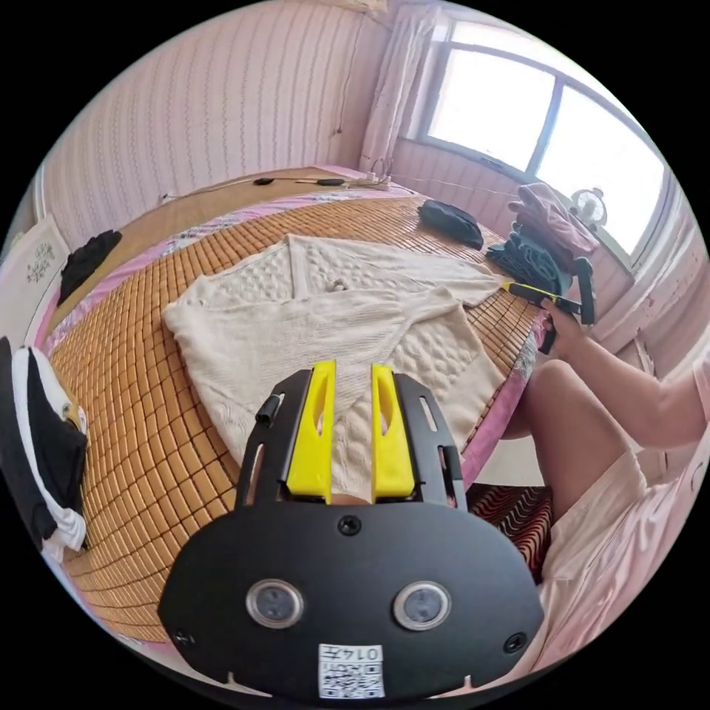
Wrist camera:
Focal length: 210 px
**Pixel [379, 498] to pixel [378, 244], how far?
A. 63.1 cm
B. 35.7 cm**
A

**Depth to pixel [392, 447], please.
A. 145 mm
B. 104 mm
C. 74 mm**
C

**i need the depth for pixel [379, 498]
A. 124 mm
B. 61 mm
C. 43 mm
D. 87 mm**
B

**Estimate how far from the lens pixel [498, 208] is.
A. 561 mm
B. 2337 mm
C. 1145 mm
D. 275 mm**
C

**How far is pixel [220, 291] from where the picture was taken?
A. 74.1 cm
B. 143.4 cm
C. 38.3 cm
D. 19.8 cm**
C

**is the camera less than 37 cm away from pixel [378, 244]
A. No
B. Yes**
A

